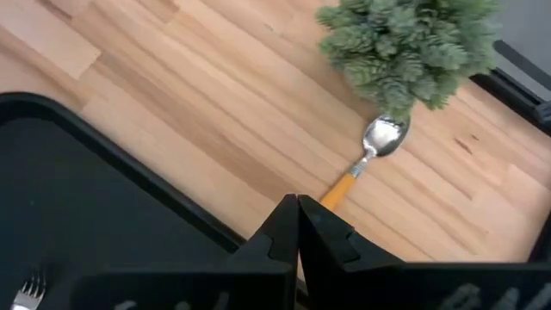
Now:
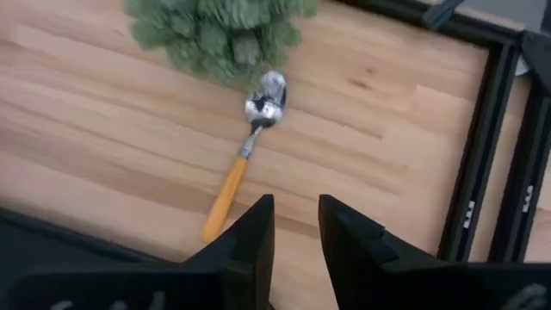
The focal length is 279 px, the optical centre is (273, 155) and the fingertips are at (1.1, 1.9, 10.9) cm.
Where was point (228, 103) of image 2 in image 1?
[348, 124]
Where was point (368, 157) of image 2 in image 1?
[456, 212]
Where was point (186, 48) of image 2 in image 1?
[378, 66]
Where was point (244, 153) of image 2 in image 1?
[354, 173]
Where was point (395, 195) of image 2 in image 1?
[471, 254]
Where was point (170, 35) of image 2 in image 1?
[367, 49]
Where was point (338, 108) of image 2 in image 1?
[441, 161]
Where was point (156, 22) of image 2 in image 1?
[363, 35]
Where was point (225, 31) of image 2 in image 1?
[423, 65]
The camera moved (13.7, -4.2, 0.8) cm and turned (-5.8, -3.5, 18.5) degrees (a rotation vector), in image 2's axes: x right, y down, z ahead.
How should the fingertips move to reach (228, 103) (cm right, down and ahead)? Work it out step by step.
In image 1: (348, 124)
Lens distortion: small
Corrected for the turn = (348, 124) rotated by (5.8, 3.5, -18.5) degrees = (349, 69)
Disparity in x = 349 - 228 = 121 px
Pixels from centre = 349 - 273 = 76 px
Depth = (focal length × move right - pixels from centre × move ahead) / disparity = (279 × 13.7 - 76 × 0.8) / 121 = (3822.3 - 60.8) / 121 = 3761.5 / 121 = 31.1 cm
Right of the camera = (x - centre x) × depth / focal length = (228 - 273) × 31.1 / 279 = -5.0 cm
Down from the camera = (y - centre y) × depth / focal length = (103 - 155) × 31.1 / 279 = -5.8 cm
From the fingertips = (right, down, depth) - fingertips = (-5.0, -5.8, 31.1) - (1.1, 1.9, 10.9) = (-6.1, -7.7, 20.2) cm
Between the fingers? no
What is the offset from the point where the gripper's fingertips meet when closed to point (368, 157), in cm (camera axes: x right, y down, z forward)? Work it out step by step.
In image 1: (456, 212)
Lens distortion: small
Corrected for the turn = (456, 212) rotated by (5.8, 3.5, -18.5) degrees = (485, 120)
Disparity in x = 485 - 368 = 117 px
Pixels from centre = 485 - 273 = 212 px
Depth = (focal length × move right - pixels from centre × move ahead) / disparity = (279 × 13.7 - 212 × 0.8) / 117 = (3822.3 - 169.6) / 117 = 3652.7 / 117 = 31.2 cm
Right of the camera = (x - centre x) × depth / focal length = (368 - 273) × 31.2 / 279 = 10.6 cm
Down from the camera = (y - centre y) × depth / focal length = (157 - 155) × 31.2 / 279 = 0.2 cm
From the fingertips = (right, down, depth) - fingertips = (10.6, 0.2, 31.2) - (1.1, 1.9, 10.9) = (9.5, -1.7, 20.3) cm
Between the fingers? no
